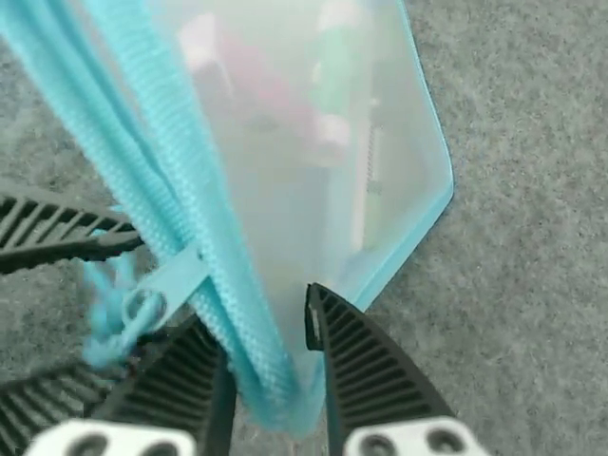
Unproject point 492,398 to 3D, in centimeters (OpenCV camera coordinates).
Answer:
(10.3, 9.8, 24.8)

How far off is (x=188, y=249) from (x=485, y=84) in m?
0.252

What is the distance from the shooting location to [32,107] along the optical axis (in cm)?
22.5

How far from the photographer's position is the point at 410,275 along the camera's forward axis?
0.820ft

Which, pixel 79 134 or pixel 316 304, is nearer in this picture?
pixel 79 134

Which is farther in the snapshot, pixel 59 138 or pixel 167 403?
pixel 59 138

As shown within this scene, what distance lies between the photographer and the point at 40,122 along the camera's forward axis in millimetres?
225

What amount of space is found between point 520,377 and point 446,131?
155mm

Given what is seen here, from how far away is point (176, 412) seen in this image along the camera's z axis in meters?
0.083

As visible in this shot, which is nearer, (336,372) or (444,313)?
(336,372)

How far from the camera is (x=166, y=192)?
0.319 ft

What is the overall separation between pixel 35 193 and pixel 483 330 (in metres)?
0.233

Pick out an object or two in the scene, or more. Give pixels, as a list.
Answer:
- zipper-up pouch [323,142]

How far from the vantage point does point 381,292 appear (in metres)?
0.245

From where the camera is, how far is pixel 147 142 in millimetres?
91

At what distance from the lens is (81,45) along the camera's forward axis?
0.081 m

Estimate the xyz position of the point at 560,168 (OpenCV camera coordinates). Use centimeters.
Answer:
(16.1, -3.9, 28.1)
